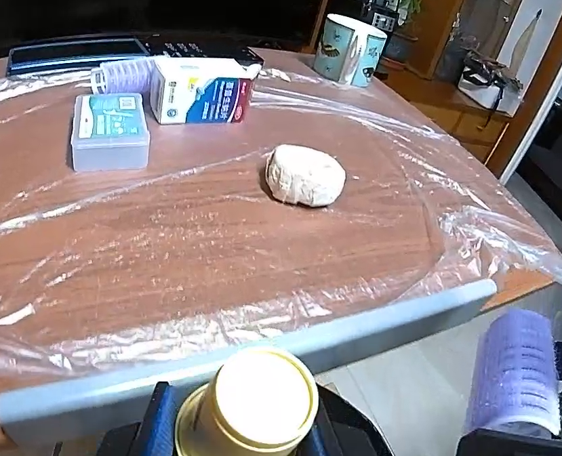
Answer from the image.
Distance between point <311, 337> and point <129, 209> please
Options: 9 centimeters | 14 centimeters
14 centimeters
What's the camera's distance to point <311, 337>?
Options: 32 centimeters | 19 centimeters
19 centimeters
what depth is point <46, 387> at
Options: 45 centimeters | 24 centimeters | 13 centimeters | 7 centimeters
13 centimeters
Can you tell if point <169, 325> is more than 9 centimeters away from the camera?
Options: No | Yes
Yes
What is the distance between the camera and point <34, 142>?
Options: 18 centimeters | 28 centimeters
28 centimeters
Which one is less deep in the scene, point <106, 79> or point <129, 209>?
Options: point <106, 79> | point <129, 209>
point <129, 209>
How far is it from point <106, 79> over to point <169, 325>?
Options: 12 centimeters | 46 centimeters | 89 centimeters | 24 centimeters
24 centimeters
